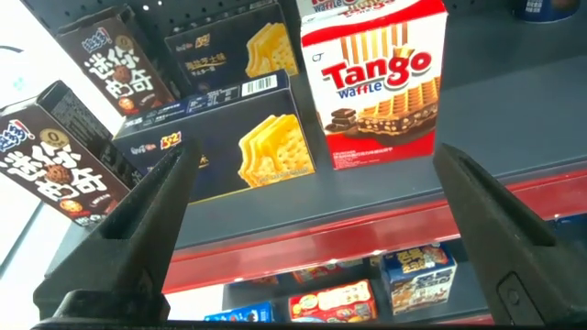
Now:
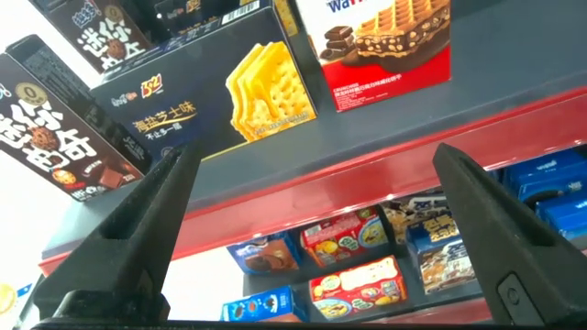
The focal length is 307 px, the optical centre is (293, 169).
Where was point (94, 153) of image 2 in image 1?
[105, 188]
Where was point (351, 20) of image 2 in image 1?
[355, 105]
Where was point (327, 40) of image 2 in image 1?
[333, 117]
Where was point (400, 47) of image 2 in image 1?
[394, 128]
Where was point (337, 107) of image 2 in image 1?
[334, 166]
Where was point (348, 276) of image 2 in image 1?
[325, 296]
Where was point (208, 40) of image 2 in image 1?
[228, 109]
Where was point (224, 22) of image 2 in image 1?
[244, 93]
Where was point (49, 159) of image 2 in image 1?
[60, 190]
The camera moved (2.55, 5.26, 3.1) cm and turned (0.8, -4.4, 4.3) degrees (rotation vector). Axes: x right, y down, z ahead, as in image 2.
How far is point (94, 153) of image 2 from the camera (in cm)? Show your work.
In image 1: (105, 188)
Lens distortion: small
Without the rotation = (105, 188) rotated by (-0.8, 4.4, -4.3) degrees = (138, 204)
Shift in y = 204 − 153 = 51 px
Pixels from centre = 204 − 169 = 35 px
Depth = (focal length × move down − pixels from centre × move ahead) / shift = (307 × 5.26 − 35 × 3.1) / 51 = (1614.82 − 108.5) / 51 = 1506.32 / 51 = 29.5 cm
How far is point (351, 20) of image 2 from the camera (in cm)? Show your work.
In image 1: (355, 105)
Lens distortion: small
Without the rotation = (355, 105) rotated by (-0.8, 4.4, -4.3) degrees = (375, 103)
Shift in y = 103 − 20 = 83 px
Pixels from centre = 103 − 169 = -66 px
Depth = (focal length × move down − pixels from centre × move ahead) / shift = (307 × 5.26 − (-66) × 3.1) / 83 = (1614.82 − (-204.6)) / 83 = 1819.42 / 83 = 21.9 cm
